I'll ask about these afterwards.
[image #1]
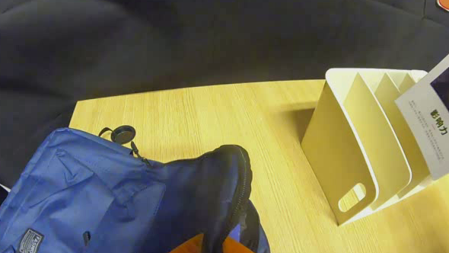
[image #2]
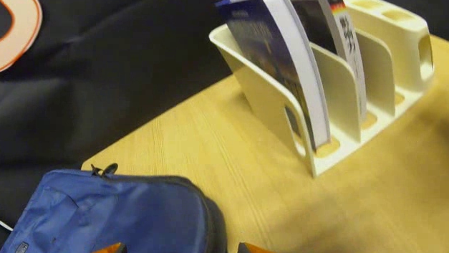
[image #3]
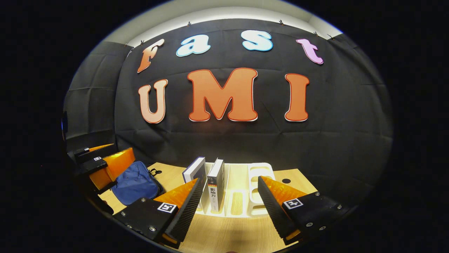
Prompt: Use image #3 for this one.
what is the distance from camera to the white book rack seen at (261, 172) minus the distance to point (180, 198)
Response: It's 32.9 centimetres farther away.

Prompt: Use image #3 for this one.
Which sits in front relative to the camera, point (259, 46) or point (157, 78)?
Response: It's point (259, 46).

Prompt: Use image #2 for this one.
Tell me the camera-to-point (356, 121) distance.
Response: Roughly 26.6 centimetres from the viewpoint.

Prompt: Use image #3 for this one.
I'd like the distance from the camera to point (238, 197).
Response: I'd estimate 44.7 centimetres.

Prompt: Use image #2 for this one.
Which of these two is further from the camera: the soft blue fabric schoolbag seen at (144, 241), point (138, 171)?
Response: Probably point (138, 171).

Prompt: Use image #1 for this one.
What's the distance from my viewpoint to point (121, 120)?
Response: Roughly 53.1 centimetres from the viewpoint.

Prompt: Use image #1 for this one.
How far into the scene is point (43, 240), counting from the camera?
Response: I'd estimate 21.6 centimetres.

